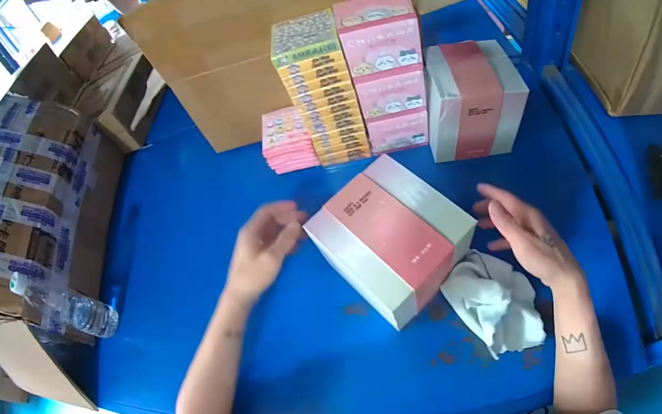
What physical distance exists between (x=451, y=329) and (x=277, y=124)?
1.283 feet

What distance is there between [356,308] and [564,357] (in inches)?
10.75

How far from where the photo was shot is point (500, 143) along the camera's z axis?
0.46 metres

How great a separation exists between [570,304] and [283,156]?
446 mm

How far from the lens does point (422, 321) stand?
407 mm

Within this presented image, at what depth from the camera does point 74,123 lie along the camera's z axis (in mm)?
564

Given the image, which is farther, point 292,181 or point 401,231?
point 292,181

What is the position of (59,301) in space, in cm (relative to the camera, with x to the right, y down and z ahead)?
(-46.0, 15.6, 42.0)

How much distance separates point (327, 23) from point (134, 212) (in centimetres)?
54.9

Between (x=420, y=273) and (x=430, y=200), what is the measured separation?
0.08 metres

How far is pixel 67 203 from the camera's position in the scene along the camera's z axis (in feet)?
1.68

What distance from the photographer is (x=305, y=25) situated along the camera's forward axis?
0.38 metres

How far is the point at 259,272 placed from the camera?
0.39 meters

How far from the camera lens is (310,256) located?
467mm

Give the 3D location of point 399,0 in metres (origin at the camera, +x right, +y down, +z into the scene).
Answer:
(0.079, -0.248, 0.348)

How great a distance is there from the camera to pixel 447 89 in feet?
1.32

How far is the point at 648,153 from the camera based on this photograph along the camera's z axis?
40.5 cm

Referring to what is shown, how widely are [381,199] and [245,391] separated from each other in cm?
35.2

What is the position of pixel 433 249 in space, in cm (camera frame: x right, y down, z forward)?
(10.2, 4.2, 32.7)

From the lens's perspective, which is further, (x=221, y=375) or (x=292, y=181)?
(x=292, y=181)
